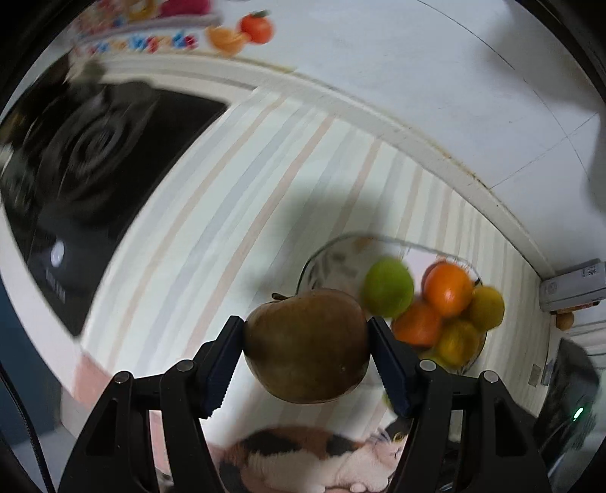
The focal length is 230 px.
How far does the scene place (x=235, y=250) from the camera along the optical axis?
9.65 inches

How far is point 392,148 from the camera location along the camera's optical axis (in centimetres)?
32.3

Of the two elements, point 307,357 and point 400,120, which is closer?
point 307,357

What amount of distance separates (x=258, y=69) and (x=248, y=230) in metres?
0.271

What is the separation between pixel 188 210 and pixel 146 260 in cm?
7.7

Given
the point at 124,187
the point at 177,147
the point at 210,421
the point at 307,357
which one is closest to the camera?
the point at 307,357

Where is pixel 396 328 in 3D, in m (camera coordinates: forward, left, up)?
(0.214, -0.092, -0.071)

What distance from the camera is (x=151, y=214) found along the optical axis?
235 millimetres

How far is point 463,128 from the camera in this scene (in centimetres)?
23.3

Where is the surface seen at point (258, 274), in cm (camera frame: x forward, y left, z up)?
(24.3, 4.9, -1.8)

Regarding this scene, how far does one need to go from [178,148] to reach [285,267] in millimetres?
220

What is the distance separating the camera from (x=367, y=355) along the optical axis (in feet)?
0.325

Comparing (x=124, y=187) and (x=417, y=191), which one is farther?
(x=417, y=191)

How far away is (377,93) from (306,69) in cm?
11.0

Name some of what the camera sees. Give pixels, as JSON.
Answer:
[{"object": "short stem", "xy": [278, 296]}]

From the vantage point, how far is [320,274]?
23.7 cm

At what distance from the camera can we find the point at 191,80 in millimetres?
297

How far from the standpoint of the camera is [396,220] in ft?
0.954
